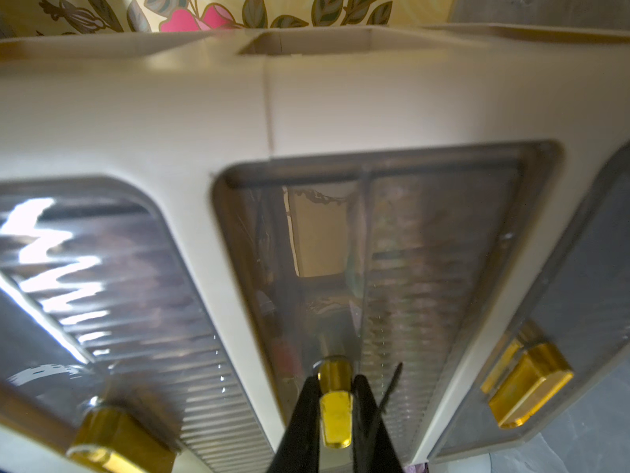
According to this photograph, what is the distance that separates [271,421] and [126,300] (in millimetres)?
71

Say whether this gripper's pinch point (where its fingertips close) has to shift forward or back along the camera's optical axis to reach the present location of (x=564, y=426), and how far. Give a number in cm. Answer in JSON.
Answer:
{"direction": "forward", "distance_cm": 5.6}

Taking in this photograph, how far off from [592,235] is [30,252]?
0.124 metres

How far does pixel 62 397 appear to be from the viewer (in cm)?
8.1

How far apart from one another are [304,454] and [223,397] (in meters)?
0.042

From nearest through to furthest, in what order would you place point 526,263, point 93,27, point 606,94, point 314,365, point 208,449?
point 606,94 → point 526,263 → point 314,365 → point 208,449 → point 93,27

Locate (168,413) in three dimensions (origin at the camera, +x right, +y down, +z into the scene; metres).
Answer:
(-0.051, 0.058, 0.097)

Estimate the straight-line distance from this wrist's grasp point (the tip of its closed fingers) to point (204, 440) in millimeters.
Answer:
61

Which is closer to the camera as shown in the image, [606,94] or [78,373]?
[606,94]

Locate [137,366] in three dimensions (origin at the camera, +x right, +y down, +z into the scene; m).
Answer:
(-0.050, 0.034, 0.078)

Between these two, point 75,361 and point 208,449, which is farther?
point 208,449

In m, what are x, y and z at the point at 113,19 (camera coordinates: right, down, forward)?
(-0.200, -0.201, 0.279)

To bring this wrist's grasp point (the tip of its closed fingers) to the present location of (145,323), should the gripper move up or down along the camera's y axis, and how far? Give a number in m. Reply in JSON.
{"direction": "up", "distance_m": 0.031}

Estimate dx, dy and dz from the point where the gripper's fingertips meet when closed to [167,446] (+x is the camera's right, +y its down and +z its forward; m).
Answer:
(-0.066, 0.028, 0.017)

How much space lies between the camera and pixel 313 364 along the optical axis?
89 millimetres

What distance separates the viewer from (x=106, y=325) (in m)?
0.068

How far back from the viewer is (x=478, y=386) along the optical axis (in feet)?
0.342

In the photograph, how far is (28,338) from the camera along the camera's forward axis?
6.7cm

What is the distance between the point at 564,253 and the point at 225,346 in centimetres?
9.4

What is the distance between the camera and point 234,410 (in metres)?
0.098

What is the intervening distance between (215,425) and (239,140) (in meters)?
0.106

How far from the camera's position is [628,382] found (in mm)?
116

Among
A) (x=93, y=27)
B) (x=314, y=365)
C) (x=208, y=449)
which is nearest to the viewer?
(x=314, y=365)

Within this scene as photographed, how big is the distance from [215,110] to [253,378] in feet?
0.243

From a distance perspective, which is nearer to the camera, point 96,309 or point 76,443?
point 96,309

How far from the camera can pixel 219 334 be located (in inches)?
2.88

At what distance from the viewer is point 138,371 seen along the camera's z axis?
0.261ft
